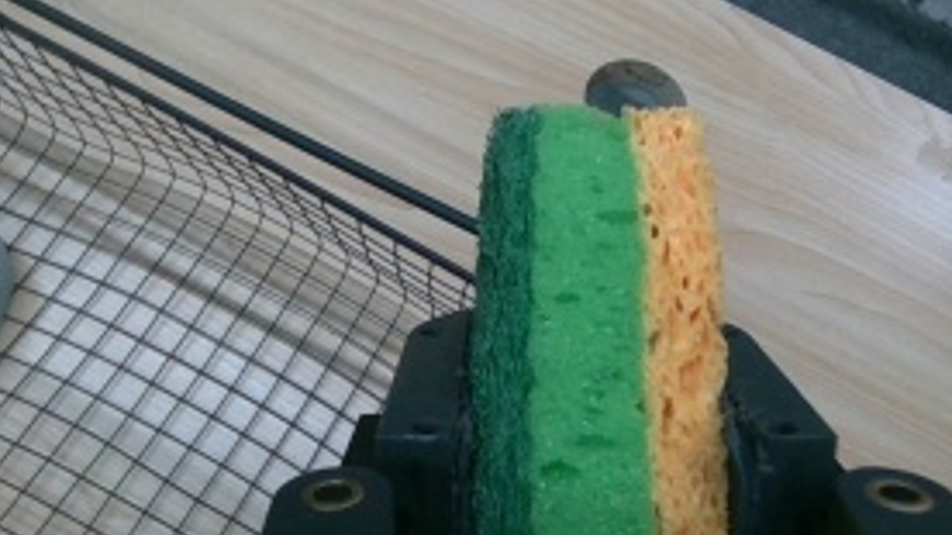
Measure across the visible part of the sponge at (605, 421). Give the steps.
Actual span ≈ 2.5 cm
Endpoints: (477, 421), (719, 421)
Span in the image = 719 − 477 = 242 px
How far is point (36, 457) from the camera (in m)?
0.260
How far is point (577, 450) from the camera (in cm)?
7.2
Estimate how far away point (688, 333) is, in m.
0.077
